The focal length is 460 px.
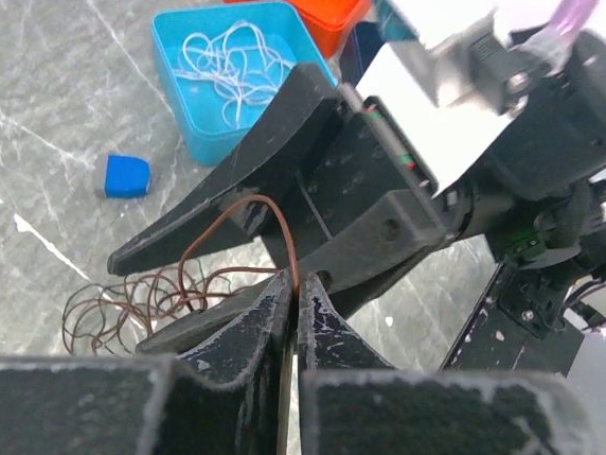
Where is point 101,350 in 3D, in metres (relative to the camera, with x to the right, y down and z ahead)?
(-0.184, 0.113, 0.423)

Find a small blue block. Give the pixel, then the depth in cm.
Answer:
(127,175), 47.9 cm

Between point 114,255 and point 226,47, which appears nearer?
point 114,255

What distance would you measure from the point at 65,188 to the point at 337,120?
397 mm

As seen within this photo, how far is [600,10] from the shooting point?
1.968ft

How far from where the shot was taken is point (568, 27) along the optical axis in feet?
0.477

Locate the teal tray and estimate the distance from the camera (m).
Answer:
(186, 128), 0.499 m

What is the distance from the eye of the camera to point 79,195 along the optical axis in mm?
480

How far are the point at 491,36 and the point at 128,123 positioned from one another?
0.478 m

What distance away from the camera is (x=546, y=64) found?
0.141 meters

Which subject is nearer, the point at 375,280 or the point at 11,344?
the point at 375,280

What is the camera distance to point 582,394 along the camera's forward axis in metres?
0.510

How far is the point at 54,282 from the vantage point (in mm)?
439

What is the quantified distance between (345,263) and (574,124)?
110 mm

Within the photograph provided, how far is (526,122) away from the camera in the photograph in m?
0.192

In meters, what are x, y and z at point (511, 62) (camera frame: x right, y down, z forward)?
(0.062, -0.049, 0.133)

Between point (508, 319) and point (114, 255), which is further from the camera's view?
point (508, 319)

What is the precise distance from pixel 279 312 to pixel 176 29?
54.4 cm

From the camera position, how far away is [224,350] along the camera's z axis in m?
0.084
